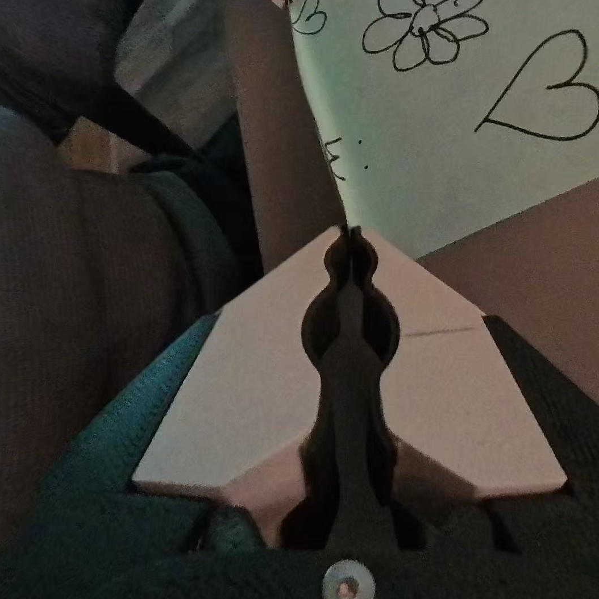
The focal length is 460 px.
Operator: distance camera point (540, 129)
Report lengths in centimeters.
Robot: Approx. 12.2 centimeters.
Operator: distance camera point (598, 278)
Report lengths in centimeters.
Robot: Approx. 10.8 centimeters.
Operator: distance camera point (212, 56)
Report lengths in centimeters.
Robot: Approx. 172.6 centimeters.
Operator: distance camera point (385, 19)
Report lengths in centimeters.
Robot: Approx. 16.5 centimeters.
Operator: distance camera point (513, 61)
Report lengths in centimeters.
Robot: Approx. 12.9 centimeters.
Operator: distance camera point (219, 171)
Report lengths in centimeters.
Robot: Approx. 44.7 centimeters.
